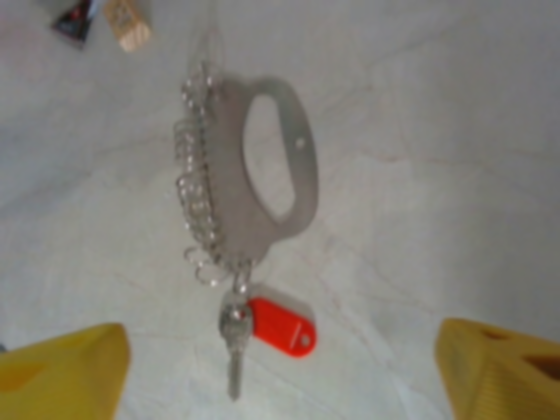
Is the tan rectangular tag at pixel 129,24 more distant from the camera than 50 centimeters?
no
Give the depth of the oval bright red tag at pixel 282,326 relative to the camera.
19.9 centimeters
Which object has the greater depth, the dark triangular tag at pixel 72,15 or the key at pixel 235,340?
the dark triangular tag
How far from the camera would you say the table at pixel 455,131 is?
20.1 centimeters
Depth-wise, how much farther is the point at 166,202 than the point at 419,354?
8.2 centimeters
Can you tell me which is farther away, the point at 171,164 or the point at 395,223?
the point at 171,164
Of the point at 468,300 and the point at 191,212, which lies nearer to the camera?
the point at 468,300
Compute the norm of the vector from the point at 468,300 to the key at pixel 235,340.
13.1 centimeters
